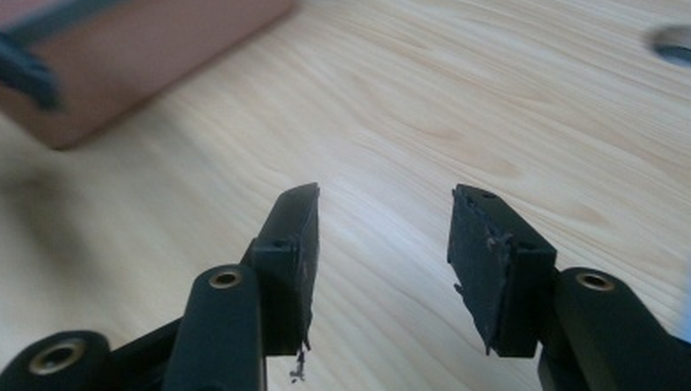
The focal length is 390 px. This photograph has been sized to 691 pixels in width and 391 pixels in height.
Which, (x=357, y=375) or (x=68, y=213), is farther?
(x=68, y=213)

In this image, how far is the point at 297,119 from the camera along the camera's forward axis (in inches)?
10.67

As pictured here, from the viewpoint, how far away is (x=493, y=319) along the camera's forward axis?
7.8 centimetres

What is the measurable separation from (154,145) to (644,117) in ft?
1.05

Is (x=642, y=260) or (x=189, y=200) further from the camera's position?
(x=189, y=200)

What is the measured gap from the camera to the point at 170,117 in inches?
11.51

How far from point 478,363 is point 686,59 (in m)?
0.25

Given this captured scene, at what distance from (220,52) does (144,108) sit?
0.08 metres

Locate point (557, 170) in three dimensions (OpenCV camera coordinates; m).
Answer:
(0.121, -0.014, 0.217)

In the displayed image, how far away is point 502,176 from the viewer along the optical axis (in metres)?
0.22

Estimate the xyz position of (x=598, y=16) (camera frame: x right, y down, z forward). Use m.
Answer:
(0.193, -0.136, 0.291)

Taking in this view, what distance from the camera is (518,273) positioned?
0.07 meters

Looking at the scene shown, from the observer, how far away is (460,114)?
25.3cm

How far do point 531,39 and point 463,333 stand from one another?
22.8 cm

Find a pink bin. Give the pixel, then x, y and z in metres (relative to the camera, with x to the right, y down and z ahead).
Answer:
[152, 68], at (-0.145, -0.096, 0.289)

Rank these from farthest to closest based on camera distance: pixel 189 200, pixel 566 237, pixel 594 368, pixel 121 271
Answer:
pixel 189 200 > pixel 121 271 > pixel 566 237 > pixel 594 368

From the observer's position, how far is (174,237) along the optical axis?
0.747 ft

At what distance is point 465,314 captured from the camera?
0.587 feet
